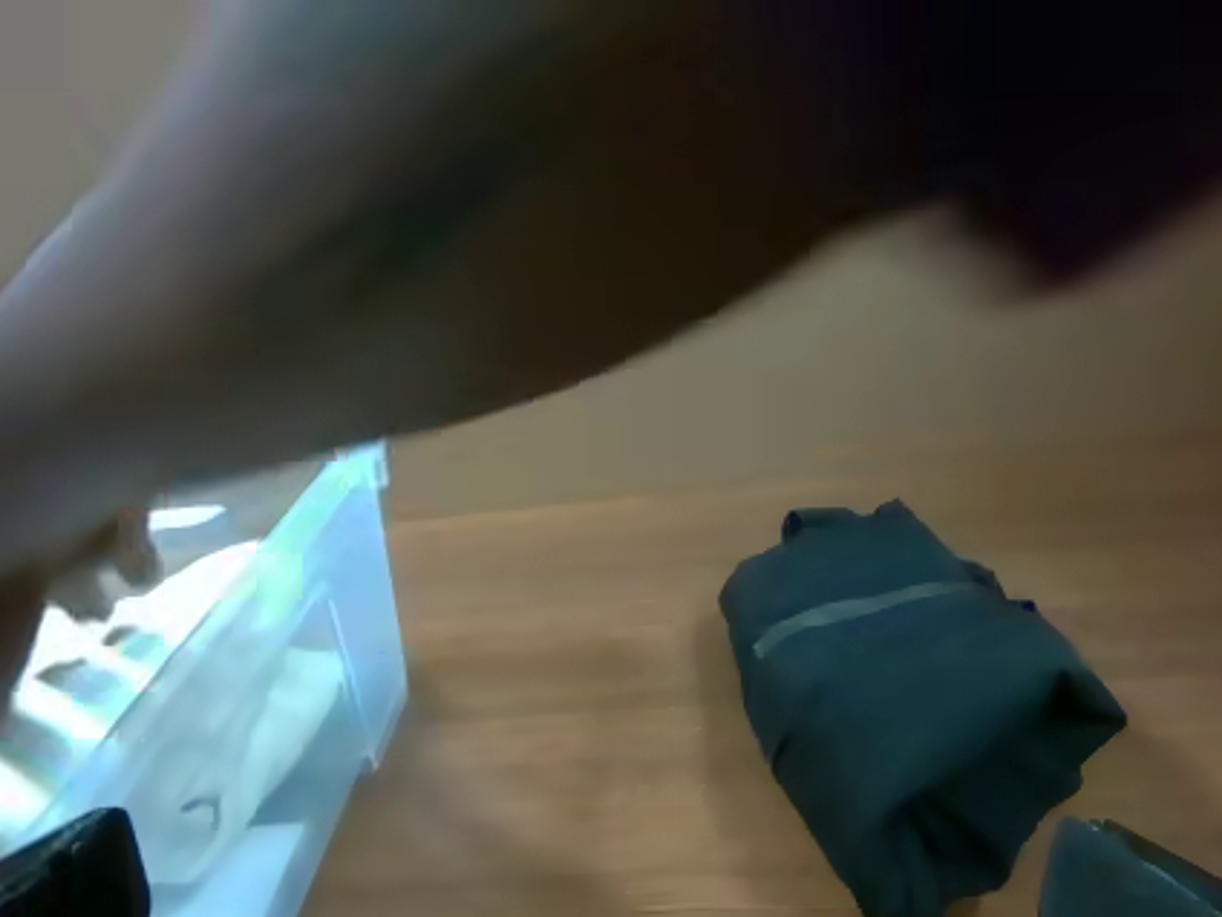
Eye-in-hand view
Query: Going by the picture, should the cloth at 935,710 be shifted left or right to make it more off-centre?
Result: right
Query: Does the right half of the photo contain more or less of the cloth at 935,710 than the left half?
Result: more
